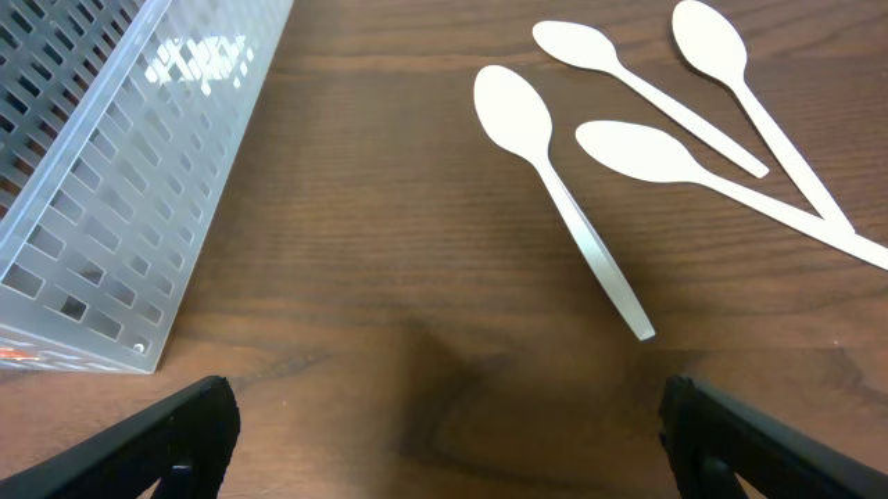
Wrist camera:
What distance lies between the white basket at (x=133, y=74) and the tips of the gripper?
Something like 7.1 in.

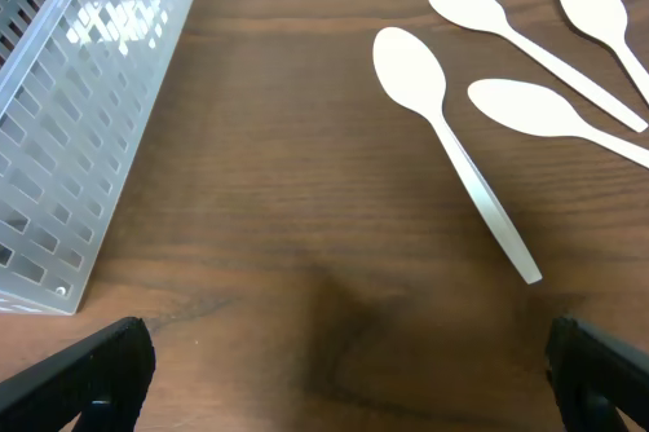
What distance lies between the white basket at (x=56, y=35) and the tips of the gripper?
Something like 7.1 in.

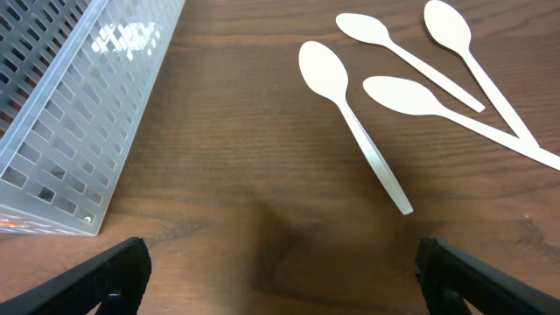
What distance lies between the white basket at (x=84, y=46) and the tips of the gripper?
Something like 7.1 in.

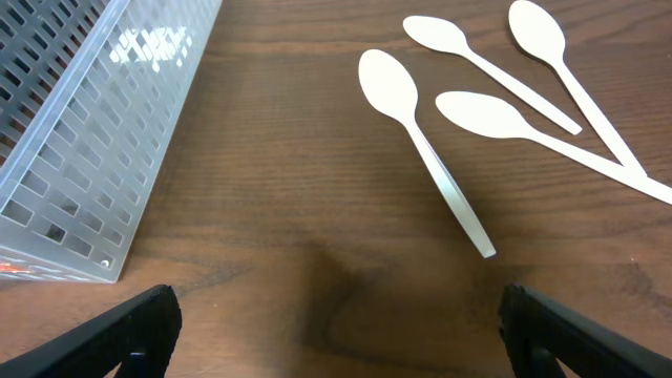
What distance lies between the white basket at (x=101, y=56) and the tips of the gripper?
Something like 7.1 in.

